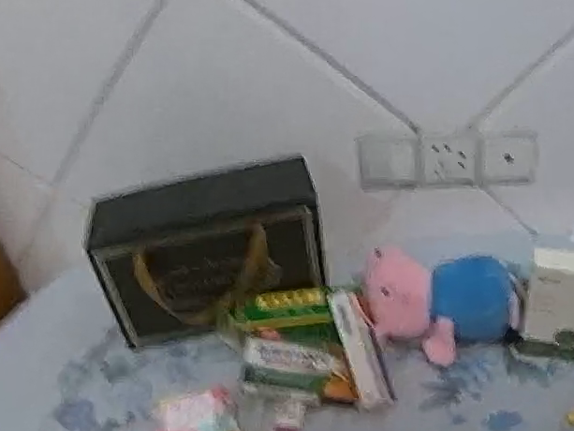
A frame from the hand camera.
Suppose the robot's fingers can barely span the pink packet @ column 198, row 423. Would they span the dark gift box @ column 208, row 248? No
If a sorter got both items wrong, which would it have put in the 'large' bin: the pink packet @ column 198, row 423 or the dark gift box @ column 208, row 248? The pink packet
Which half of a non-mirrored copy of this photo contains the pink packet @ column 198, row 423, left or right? Left
